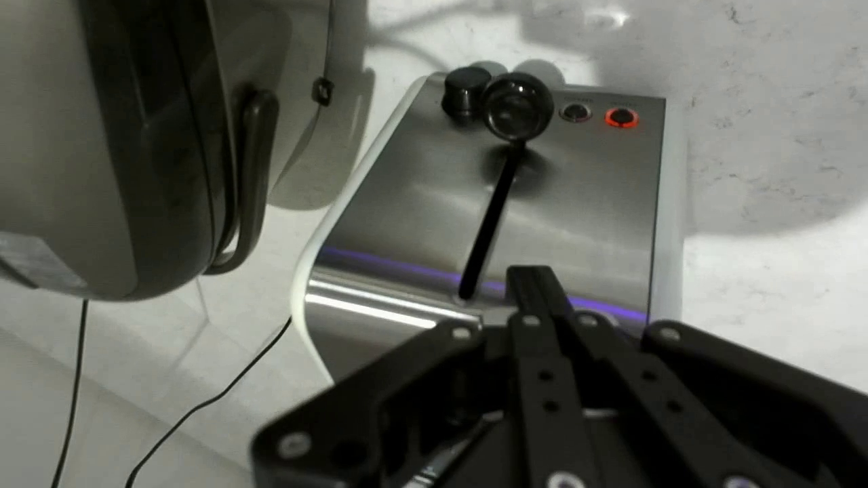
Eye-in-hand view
Is the dark knob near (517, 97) over 3 inches across? (Y/N)

N

left or right: which way must the red-lit button shift to be centred horizontally in the frame?

left

